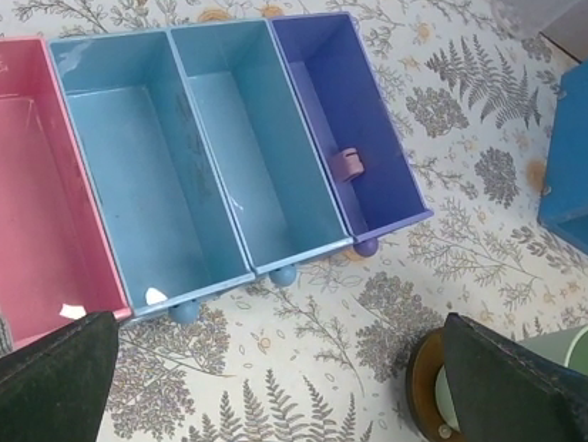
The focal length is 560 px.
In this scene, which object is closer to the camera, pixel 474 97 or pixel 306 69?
pixel 306 69

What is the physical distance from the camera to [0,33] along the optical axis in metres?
0.383

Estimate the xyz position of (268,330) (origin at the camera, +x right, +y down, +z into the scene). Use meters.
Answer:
(-0.019, 0.081, 0.410)

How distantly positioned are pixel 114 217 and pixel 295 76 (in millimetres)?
198

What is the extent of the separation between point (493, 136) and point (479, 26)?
126mm

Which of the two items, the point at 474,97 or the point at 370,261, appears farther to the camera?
the point at 474,97

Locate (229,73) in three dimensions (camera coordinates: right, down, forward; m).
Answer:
(-0.051, -0.116, 0.449)

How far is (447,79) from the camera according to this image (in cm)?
56.8

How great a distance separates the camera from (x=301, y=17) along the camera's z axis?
408 mm

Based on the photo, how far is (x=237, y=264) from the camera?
34.6 cm

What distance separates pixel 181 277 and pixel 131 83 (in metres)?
0.143

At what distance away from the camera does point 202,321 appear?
390 millimetres

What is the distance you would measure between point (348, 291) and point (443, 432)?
13.1 cm

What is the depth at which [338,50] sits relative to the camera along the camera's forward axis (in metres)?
0.449

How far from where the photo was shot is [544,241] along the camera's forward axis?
0.570m

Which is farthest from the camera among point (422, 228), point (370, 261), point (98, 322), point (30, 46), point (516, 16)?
point (516, 16)

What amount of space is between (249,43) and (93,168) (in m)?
0.143

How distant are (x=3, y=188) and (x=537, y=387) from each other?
1.135 ft

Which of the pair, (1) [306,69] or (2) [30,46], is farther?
(1) [306,69]

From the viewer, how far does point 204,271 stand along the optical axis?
39.4 cm

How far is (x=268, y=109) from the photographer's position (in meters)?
0.416

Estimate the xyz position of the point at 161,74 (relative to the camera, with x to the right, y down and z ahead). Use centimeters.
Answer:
(-8.9, -9.7, 38.0)

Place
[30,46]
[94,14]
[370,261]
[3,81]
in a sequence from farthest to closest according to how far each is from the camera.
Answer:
[370,261] → [94,14] → [3,81] → [30,46]
